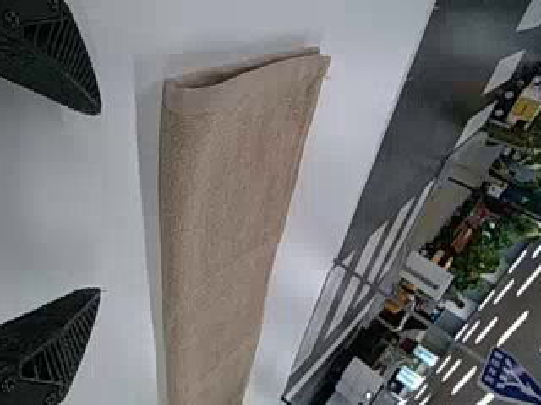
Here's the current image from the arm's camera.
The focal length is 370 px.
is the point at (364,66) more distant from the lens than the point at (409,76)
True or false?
false

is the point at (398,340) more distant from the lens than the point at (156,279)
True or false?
true

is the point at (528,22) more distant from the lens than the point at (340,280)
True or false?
true

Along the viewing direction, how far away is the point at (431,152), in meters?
5.07

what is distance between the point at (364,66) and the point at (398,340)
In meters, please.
10.09

